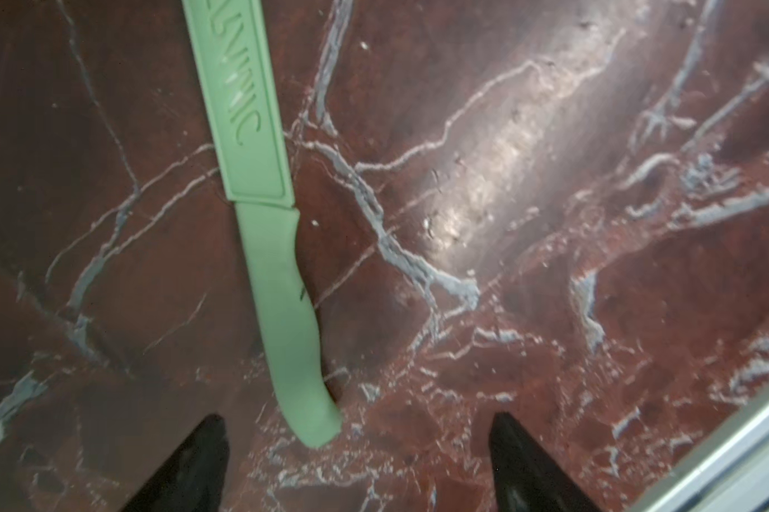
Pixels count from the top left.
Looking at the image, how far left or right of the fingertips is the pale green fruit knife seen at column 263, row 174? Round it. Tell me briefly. Around 3 cm left.
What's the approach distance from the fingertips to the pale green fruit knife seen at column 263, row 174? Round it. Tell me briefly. Approx. 4 cm.
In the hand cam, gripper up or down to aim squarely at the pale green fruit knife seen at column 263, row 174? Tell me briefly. Direction: up.
